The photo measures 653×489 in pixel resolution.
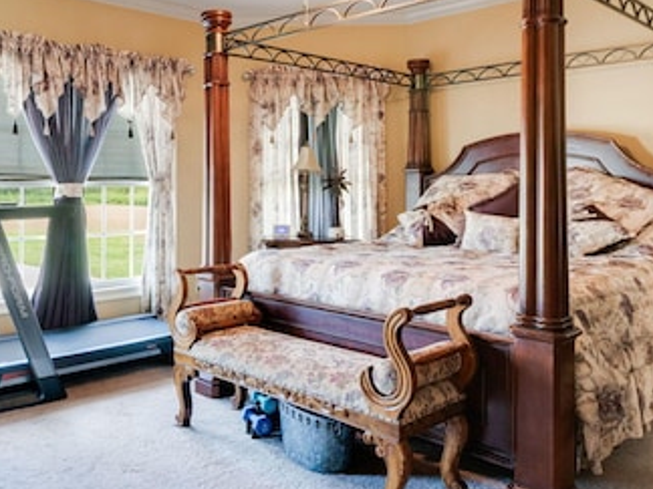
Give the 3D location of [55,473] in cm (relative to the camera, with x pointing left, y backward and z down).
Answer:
(119, -262, 100)

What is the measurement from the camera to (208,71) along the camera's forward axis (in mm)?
3622

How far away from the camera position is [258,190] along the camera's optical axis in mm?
5299

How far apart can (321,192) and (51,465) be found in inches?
134

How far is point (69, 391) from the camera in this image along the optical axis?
365 centimetres

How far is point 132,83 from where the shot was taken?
444 cm

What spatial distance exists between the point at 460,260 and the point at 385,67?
2638 mm

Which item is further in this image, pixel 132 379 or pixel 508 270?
pixel 132 379

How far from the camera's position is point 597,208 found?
4.12m

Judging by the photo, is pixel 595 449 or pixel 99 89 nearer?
pixel 595 449

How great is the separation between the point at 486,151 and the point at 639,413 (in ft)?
8.35

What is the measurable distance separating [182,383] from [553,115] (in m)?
2.14

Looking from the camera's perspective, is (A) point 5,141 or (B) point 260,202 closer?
(A) point 5,141

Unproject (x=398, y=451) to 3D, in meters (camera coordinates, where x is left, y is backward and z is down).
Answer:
(-0.24, -2.39, 0.74)

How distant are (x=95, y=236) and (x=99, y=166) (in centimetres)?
55

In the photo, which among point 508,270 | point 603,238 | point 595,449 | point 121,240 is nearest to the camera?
point 595,449

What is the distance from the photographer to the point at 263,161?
209 inches

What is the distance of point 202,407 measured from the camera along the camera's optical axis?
3.52 m

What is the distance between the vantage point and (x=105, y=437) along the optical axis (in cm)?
303

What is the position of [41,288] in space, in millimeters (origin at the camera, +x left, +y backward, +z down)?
(2010, -4113, 318)

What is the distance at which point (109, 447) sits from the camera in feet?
9.57

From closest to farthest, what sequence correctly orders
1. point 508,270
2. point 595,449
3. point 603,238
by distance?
point 595,449, point 508,270, point 603,238

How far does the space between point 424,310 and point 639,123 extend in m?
2.80
